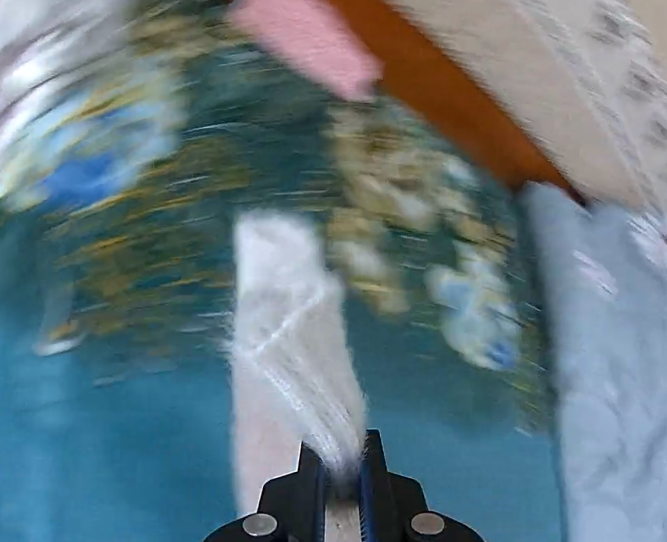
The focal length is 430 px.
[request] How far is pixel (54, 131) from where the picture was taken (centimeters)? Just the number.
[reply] 25.7
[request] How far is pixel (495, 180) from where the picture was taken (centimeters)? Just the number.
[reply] 82.8
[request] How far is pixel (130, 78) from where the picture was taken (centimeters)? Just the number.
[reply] 31.9
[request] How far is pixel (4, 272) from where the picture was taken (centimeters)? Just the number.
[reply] 19.7
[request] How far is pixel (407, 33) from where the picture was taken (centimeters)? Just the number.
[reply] 60.8
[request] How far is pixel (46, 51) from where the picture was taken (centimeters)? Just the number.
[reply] 25.5
